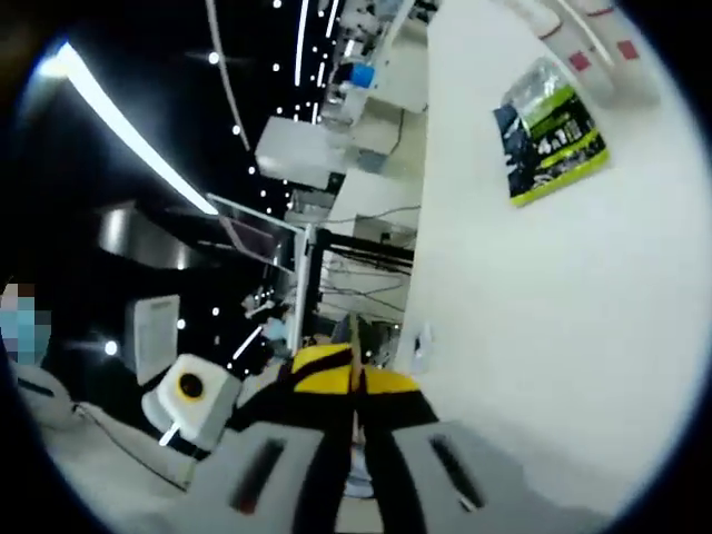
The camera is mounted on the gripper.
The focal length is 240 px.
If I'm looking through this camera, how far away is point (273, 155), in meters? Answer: About 3.921 meters.
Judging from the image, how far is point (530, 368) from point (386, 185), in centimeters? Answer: They're about 195.5 centimeters apart.
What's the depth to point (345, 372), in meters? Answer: Looks like 0.105 meters.
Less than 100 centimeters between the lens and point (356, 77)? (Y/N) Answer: N
